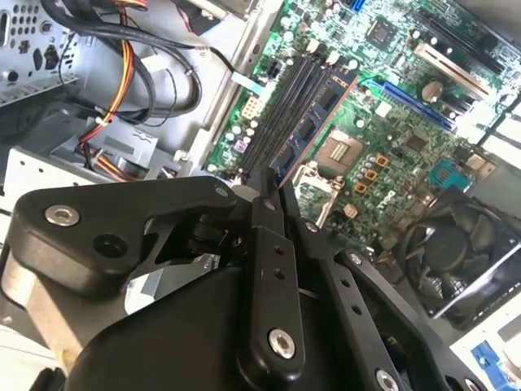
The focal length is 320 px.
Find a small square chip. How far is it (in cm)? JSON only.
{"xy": [383, 32], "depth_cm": 28.5}
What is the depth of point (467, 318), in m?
0.258
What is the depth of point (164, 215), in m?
0.086
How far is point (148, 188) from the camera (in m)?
0.090
